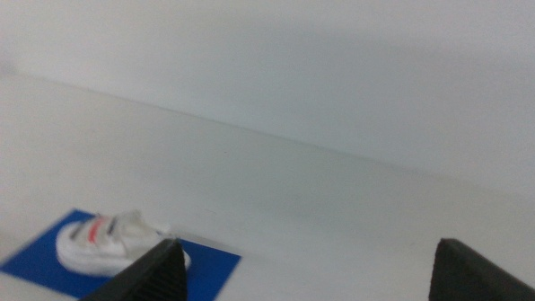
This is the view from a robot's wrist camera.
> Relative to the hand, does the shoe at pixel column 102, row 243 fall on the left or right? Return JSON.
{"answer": "left"}
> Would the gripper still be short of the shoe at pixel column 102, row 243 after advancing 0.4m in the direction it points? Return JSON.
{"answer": false}
